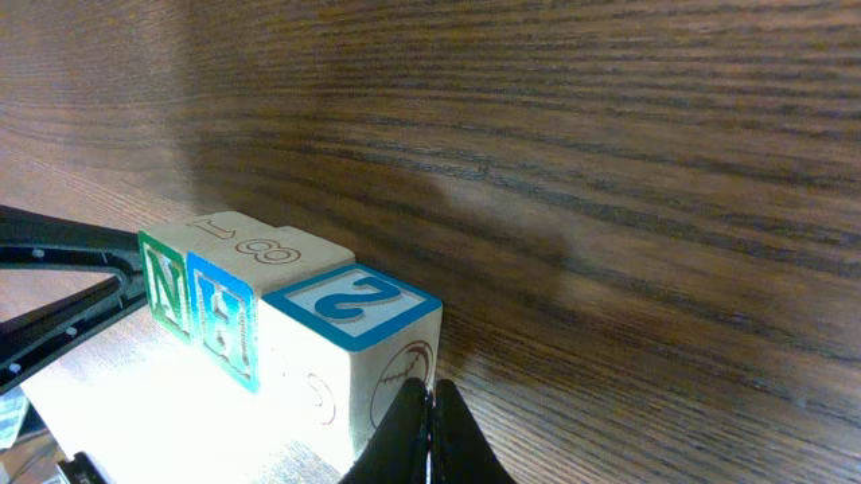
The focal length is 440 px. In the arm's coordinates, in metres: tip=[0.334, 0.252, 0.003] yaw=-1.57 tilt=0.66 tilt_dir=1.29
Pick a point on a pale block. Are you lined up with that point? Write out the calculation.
Pale block: at (351, 321)
Where the gripper would land if lowered straight down: (456, 376)
Error right in the image ≈ -0.010 m
Error up in the image ≈ 0.019 m
Image right, in the arm's axes = (cos(yaw), sin(yaw)) = (cos(-1.57), sin(-1.57)) = (0.001, -1.000)
Image up, in the arm's axes = (-sin(yaw), cos(yaw)) = (1.000, 0.001)
Move = error right * image right + error up * image up = -0.010 * (0.001, -1.000) + 0.019 * (1.000, 0.001) = (0.019, 0.010) m
New position = tip + move = (0.334, 0.252) + (0.019, 0.010) = (0.353, 0.262) m
Distance to move = sqrt(0.019^2 + 0.010^2) = 0.021 m
Lined up (within 0.02 m)? 0.021 >= 0.02, so no
